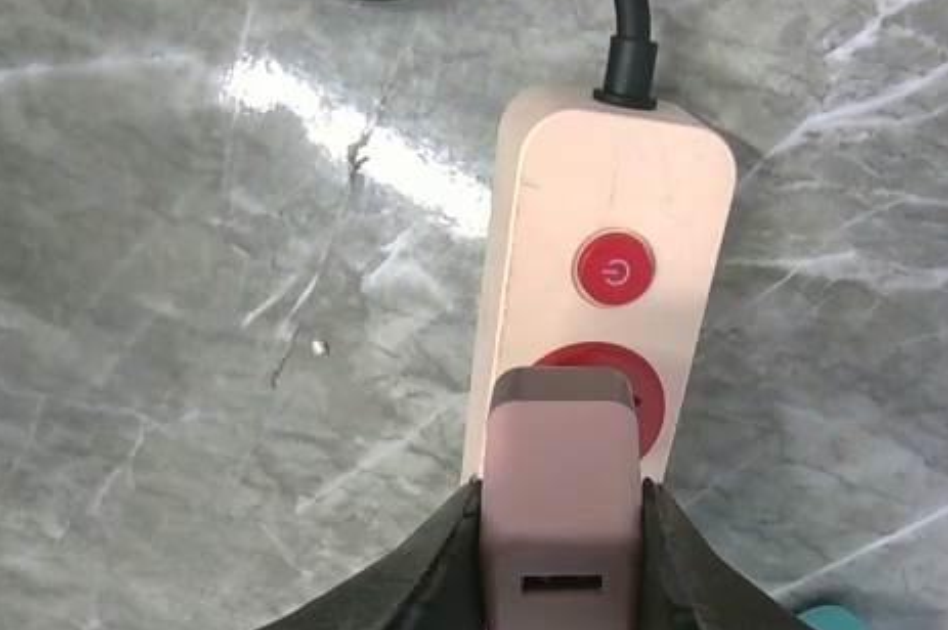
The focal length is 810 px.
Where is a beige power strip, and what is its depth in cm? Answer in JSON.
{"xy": [611, 201], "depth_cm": 16.0}
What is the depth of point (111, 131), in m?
0.210
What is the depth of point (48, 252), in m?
0.230
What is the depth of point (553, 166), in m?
0.156
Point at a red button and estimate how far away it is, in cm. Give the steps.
Position in the image: (615, 262)
Opposite edges: (576, 268), (654, 268)
Apparent span = 654 - 576 = 78 px
Physical span ≈ 1.6 cm
Depth = focal length · physical span / apparent span = 810 · 1.6 / 78 = 16.6 cm
